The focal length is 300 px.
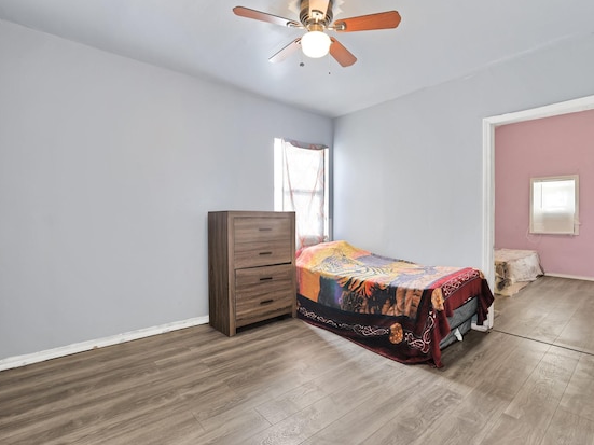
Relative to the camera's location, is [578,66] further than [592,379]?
Yes

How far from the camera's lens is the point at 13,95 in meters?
2.19

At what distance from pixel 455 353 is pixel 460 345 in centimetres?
21

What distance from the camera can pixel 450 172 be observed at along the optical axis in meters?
3.06

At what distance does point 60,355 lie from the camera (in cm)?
236

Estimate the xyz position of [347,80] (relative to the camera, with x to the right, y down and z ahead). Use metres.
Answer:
(0.51, -1.43, 3.02)

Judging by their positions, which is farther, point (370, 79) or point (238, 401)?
point (370, 79)

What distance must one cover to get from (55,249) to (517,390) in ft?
11.0

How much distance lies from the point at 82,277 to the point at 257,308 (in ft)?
4.77

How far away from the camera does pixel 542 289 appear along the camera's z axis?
4.23 meters

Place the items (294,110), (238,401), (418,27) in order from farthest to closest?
(294,110)
(418,27)
(238,401)

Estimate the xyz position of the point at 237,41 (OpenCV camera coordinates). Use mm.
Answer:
(-460, -1408, 2346)

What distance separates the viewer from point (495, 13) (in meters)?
1.98

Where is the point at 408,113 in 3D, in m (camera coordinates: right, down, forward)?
(1.27, -1.24, 3.40)

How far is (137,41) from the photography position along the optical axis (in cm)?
237

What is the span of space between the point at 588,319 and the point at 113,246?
4.56 m

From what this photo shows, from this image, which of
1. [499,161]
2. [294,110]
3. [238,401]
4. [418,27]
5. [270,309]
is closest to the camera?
[238,401]

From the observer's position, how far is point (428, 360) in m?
2.20

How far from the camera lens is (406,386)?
1.92 m

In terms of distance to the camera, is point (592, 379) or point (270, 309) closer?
point (592, 379)

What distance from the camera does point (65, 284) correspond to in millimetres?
2382

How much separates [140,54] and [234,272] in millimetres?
2031

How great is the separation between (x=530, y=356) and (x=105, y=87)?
158 inches
